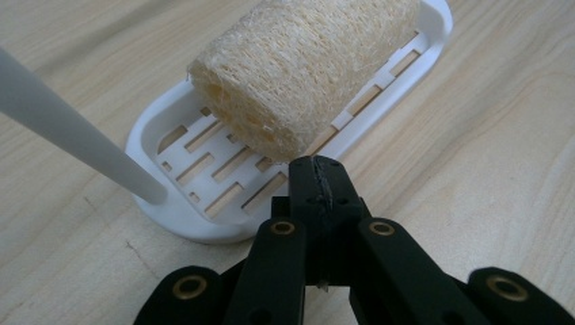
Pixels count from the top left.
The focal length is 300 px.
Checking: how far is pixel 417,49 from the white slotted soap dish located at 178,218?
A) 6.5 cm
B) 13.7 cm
B)
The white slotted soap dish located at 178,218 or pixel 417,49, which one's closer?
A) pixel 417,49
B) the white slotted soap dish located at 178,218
B)
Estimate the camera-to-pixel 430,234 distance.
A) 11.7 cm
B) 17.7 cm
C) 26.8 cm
A)
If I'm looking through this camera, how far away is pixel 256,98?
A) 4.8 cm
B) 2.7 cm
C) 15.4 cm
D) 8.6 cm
D)
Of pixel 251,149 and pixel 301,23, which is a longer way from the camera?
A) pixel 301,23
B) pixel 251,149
B)
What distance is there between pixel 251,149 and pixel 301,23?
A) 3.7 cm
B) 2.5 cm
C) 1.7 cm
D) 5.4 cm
D)
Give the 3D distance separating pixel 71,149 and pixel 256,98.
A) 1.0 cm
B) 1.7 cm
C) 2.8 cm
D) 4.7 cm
D)
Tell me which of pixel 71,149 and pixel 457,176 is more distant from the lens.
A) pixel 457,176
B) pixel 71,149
A)
